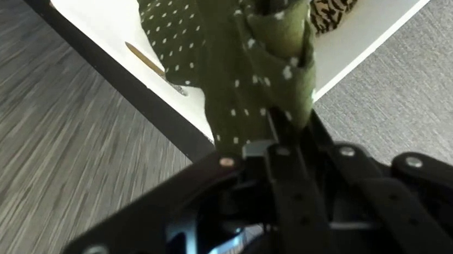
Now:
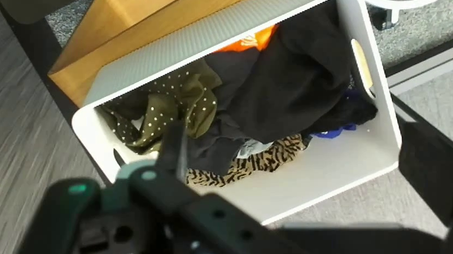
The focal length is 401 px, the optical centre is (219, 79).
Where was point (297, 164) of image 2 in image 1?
[364, 8]
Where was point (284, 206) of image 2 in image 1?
[360, 47]
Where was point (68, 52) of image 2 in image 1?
out of view
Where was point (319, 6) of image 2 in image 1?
out of view
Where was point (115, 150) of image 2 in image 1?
[129, 43]
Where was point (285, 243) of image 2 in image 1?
on the gripper
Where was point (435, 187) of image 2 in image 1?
on the gripper
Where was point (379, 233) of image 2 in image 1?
on the gripper
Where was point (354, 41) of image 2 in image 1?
out of view
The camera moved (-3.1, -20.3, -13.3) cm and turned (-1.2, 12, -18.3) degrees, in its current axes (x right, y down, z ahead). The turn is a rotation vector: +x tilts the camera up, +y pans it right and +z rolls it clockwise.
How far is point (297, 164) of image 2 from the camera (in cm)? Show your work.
Match in image 1: (364, 8)
Lens distortion: small
Without the rotation = (364, 8) rotated by (1.2, -12, 18.3) degrees = (291, 37)
Parallax in y = 37 - 164 = -127 px
Pixels from centre = 37 - 79 = -42 px
Depth = (focal length · move down - pixels from centre · move ahead) / parallax = (401 · (-20.3) - (-42) · (-13.3)) / (-127) = (-8140.3 - 558.6) / (-127) = -8698.9 / (-127) = 68.5 cm
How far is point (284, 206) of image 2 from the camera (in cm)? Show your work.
Match in image 1: (360, 47)
Lens distortion: small
Without the rotation = (360, 47) rotated by (1.2, -12, 18.3) degrees = (276, 71)
Parallax in y = 71 - 206 = -135 px
Pixels from centre = 71 - 79 = -8 px
Depth = (focal length · move down - pixels from centre · move ahead) / parallax = (401 · (-20.3) - (-8) · (-13.3)) / (-135) = (-8140.3 - 106.4) / (-135) = -8246.7 / (-135) = 61.1 cm
